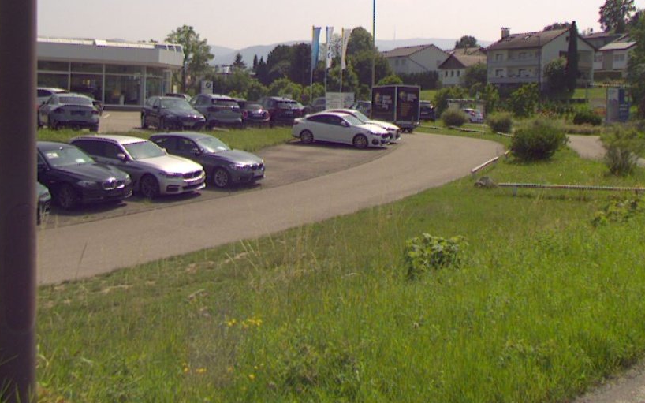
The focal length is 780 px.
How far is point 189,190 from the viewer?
876 inches

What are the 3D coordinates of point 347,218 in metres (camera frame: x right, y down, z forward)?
(0.53, 0.35, 17.79)

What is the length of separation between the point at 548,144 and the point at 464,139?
10507 millimetres

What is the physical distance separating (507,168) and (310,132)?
1123 cm

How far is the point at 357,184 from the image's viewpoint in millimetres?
23815

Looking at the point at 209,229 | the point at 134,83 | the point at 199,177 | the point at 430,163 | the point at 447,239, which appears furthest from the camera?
the point at 134,83

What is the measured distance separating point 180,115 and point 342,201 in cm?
1331

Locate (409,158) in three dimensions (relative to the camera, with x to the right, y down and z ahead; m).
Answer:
(3.28, -1.62, 30.49)

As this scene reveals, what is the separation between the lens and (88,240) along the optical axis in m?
15.7

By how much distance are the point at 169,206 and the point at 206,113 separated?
15514 millimetres

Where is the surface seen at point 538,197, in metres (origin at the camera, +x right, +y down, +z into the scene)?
(5.36, -0.15, 20.33)

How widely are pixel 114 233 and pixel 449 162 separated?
621 inches

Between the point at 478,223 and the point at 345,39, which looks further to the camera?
the point at 345,39

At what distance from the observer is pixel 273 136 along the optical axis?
1371 inches

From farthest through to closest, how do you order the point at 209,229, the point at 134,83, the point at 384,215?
the point at 134,83 → the point at 384,215 → the point at 209,229

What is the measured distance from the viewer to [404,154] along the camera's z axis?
32.1m

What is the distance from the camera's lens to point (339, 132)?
34888 mm

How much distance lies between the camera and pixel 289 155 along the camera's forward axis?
30416 millimetres

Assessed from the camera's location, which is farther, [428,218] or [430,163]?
[430,163]

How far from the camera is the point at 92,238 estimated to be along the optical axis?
16.0m

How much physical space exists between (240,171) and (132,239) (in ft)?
24.4

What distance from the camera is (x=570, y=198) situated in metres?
20.3
